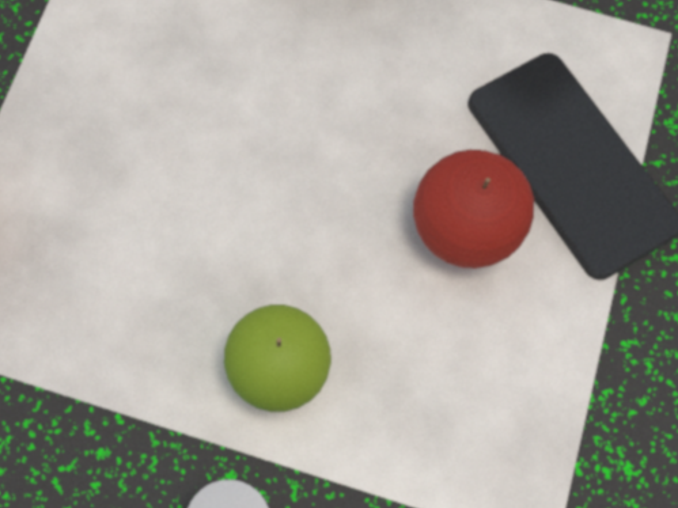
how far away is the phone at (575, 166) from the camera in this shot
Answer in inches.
The image puts the phone at (575, 166) at a depth of 26.8 inches.
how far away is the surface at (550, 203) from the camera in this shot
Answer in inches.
The image puts the surface at (550, 203) at a depth of 26.5 inches.
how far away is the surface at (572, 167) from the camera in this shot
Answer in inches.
The image puts the surface at (572, 167) at a depth of 26.8 inches.
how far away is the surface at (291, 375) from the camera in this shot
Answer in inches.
The image puts the surface at (291, 375) at a depth of 22.8 inches.
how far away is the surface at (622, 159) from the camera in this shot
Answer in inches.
The image puts the surface at (622, 159) at a depth of 27.0 inches.
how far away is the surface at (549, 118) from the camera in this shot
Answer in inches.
The image puts the surface at (549, 118) at a depth of 27.2 inches.
